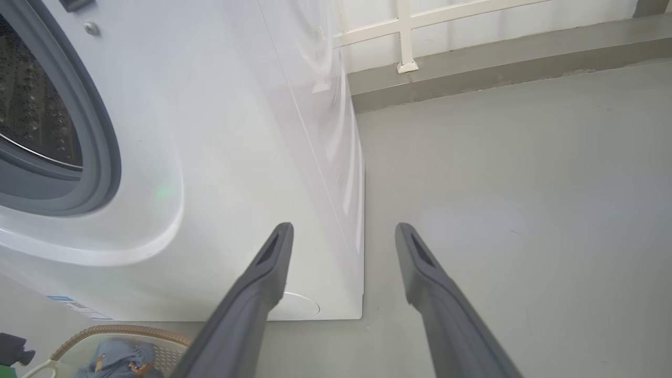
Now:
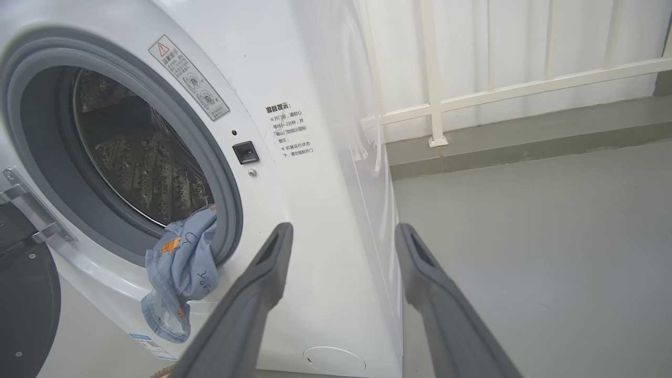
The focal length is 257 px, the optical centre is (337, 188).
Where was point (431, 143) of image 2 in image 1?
[400, 68]
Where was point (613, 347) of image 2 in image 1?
[589, 270]
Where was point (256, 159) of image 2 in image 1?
[89, 2]
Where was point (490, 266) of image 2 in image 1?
[459, 195]
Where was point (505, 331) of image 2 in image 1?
[474, 259]
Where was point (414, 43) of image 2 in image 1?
out of view
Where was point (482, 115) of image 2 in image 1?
[456, 35]
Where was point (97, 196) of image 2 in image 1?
out of view
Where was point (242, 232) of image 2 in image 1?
[119, 145]
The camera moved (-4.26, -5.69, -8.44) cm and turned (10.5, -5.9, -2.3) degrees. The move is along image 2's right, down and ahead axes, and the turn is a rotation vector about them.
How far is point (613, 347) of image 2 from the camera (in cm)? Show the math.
In image 1: (589, 270)
Lens distortion: too large to triangulate
Estimated depth: about 36.6 cm
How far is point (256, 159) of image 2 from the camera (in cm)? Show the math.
In image 1: (89, 2)
Lens distortion: too large to triangulate
Estimated depth: about 24.7 cm
